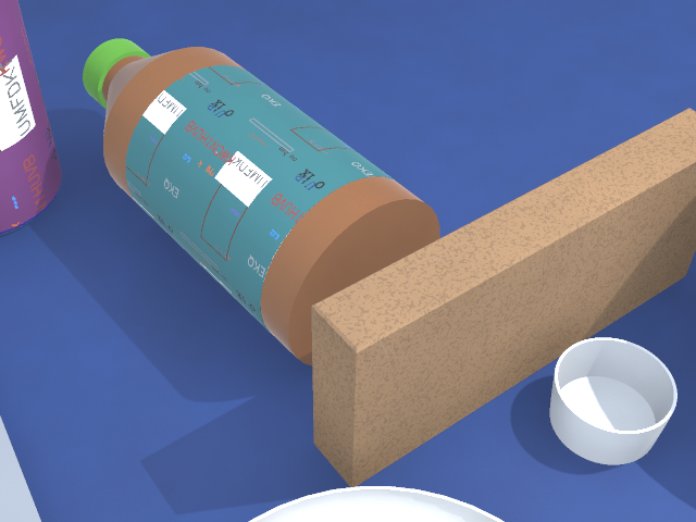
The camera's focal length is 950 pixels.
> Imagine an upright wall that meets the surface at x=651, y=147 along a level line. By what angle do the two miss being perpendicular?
0°
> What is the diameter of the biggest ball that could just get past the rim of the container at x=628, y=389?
38 mm
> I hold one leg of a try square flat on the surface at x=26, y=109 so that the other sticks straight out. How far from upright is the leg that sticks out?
90°
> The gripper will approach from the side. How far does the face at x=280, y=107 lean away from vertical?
64°
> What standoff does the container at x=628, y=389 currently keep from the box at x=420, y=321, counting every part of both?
8 mm
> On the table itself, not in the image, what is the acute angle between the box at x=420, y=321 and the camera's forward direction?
53°
